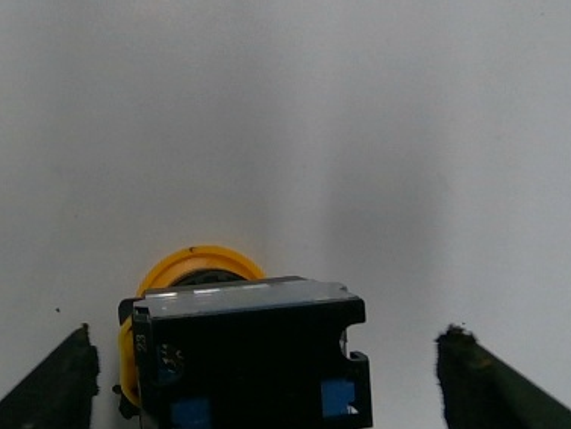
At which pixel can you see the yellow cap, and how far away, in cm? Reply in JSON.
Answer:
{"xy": [199, 266], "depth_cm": 15.6}

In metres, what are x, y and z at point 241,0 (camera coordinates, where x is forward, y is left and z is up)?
(0.169, 0.012, 0.059)

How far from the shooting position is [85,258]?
155 mm

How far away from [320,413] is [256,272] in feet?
0.23

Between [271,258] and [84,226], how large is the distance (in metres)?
0.05

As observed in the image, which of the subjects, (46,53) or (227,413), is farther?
(46,53)

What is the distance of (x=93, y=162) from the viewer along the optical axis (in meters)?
0.16

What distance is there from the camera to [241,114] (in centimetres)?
16.8

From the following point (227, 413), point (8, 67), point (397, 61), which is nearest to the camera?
point (227, 413)

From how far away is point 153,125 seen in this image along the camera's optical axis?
0.529ft

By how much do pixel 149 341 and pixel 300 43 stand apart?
0.362 ft

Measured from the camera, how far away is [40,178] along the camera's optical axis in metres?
0.15

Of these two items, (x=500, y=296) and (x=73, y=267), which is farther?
(x=500, y=296)

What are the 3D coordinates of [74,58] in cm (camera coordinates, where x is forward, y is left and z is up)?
(15.6, 5.6, 4.2)

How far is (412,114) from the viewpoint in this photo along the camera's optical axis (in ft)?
0.60

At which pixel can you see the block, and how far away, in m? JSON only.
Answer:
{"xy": [253, 397], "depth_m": 0.090}

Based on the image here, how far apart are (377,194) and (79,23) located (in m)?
0.10

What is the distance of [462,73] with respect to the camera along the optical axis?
187mm

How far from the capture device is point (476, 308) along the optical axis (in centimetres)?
18.5
